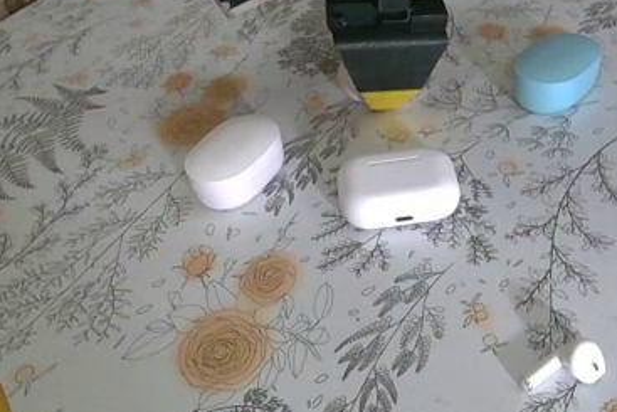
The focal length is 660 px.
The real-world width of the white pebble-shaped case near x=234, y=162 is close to 58 mm.
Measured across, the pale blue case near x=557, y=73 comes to 48 mm.
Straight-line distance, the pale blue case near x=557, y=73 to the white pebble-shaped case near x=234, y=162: 185 mm.
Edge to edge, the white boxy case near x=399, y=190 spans 39 mm.
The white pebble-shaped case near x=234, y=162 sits 341 mm from the camera.
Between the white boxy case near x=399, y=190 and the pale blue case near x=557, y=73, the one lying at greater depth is the pale blue case.
